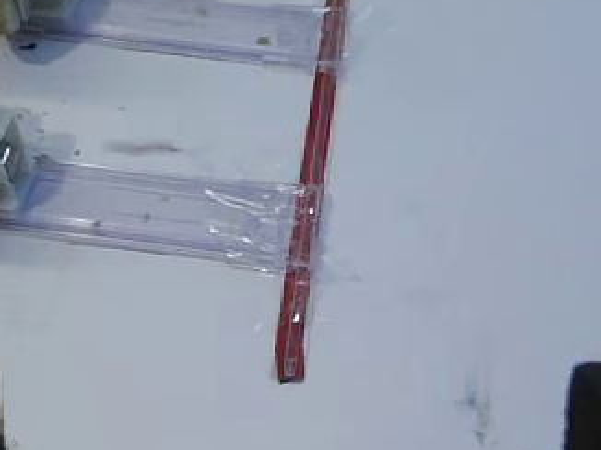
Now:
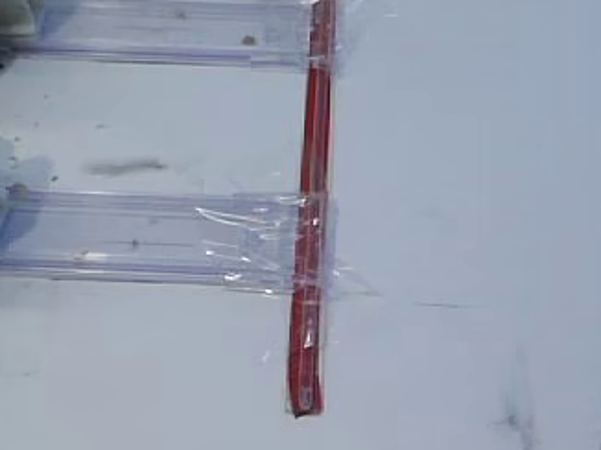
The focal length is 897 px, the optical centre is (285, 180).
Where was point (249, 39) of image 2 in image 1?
[264, 40]
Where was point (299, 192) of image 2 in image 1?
[299, 183]
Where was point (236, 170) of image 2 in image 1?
[243, 159]
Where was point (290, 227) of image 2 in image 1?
[288, 214]
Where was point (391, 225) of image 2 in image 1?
[380, 221]
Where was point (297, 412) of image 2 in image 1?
[282, 378]
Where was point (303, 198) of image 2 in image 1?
[302, 189]
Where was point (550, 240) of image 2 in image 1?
[521, 246]
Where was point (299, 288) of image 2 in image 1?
[292, 269]
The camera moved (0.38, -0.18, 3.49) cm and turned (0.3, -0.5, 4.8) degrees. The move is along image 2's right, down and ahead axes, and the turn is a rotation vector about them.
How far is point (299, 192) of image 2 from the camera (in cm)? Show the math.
Same point in image 1: (299, 183)
Lens distortion: small
Corrected for the turn = (299, 183) rotated by (-0.3, 0.5, -4.8) degrees = (307, 186)
Disparity in x = 307 - 299 = 8 px, too small to triangulate
Depth by eye ≈ 35.1 cm
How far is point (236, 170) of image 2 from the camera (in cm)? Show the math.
Same point in image 1: (243, 159)
Lens distortion: small
Corrected for the turn = (243, 159) rotated by (-0.3, 0.5, -4.8) degrees = (249, 167)
Disparity in x = 249 - 236 = 13 px
Pixels from centre = 249 - 285 = -36 px
Depth = (focal length · move right - pixels from centre · move ahead) / disparity = (897 · 0.38 - (-36) · 3.49) / 13 = (340.86 - (-125.64)) / 13 = 466.5 / 13 = 35.9 cm
